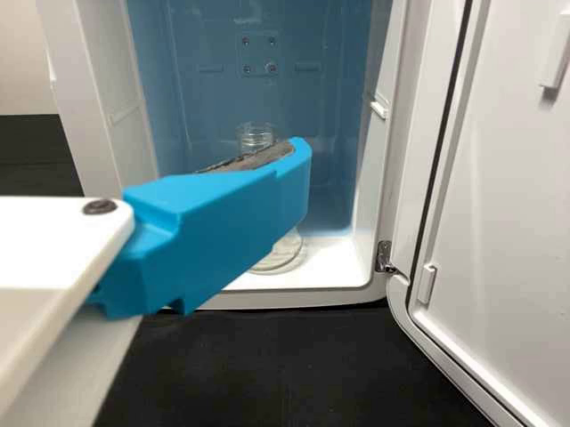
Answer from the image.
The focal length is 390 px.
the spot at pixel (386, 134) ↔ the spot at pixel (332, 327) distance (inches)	6.8
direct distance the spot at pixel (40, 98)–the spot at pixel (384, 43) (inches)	34.8
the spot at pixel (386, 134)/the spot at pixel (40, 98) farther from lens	spot at pixel (40, 98)
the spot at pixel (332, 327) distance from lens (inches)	13.6
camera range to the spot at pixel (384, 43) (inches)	11.3
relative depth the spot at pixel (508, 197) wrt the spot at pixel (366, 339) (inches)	-4.6
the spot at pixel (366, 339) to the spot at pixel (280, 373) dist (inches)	3.1
